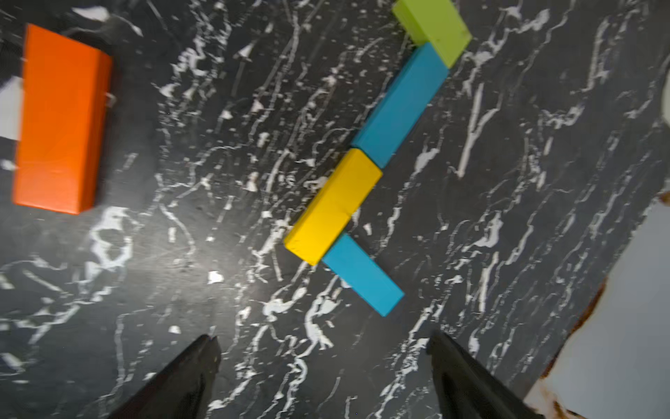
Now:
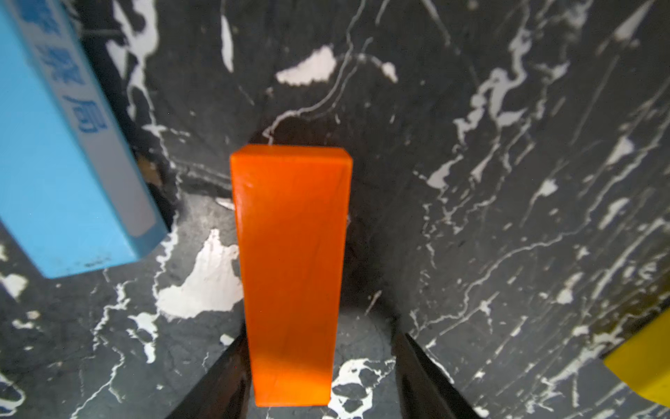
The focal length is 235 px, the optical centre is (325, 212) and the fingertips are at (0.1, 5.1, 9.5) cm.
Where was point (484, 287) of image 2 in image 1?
[202, 167]
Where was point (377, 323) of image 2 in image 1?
[133, 178]
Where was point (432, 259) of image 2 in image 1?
[166, 139]
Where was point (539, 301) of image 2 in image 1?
[236, 186]
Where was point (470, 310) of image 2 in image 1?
[196, 182]
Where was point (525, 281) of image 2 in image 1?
[226, 169]
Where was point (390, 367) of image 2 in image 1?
[145, 220]
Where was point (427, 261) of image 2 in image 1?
[163, 139]
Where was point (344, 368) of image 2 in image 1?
[107, 212]
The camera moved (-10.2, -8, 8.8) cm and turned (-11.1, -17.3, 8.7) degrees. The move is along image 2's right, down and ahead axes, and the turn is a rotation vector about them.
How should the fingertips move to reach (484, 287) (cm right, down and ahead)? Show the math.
Same point in image 1: (202, 167)
Lens distortion: small
Corrected for the turn = (202, 167) rotated by (11.1, 17.3, -8.7) degrees = (270, 138)
Parallax in x = 270 - 484 = -214 px
Pixels from centre = 270 - 325 = -55 px
Depth = (focal length * move right - pixels from centre * move ahead) / parallax = (235 * (-10.2) - (-55) * 8.8) / (-214) = (-2397 - (-484)) / (-214) = -1913 / (-214) = 8.9 cm
Right of the camera ~ 6.1 cm
Down from the camera ~ 2.7 cm
From the fingertips = (right, down, depth) - fingertips = (6.1, 2.7, 8.9) - (0.1, 5.1, 9.5) = (6.0, -2.4, -0.6) cm
Between the fingers? no
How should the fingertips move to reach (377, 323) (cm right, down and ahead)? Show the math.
Same point in image 1: (133, 178)
Lens distortion: small
Corrected for the turn = (133, 178) rotated by (11.1, 17.3, -8.7) degrees = (221, 161)
Parallax in y = 161 - 323 = -162 px
Pixels from centre = 161 - 212 = -51 px
Depth = (focal length * move down - pixels from centre * move ahead) / parallax = (235 * (-8) - (-51) * 8.8) / (-162) = (-1880 - (-448.8)) / (-162) = -1431.2 / (-162) = 8.8 cm
Right of the camera ~ 2.0 cm
Down from the camera ~ 3.9 cm
From the fingertips = (right, down, depth) - fingertips = (2.0, 3.9, 8.8) - (0.1, 5.1, 9.5) = (1.9, -1.2, -0.7) cm
Between the fingers? maybe
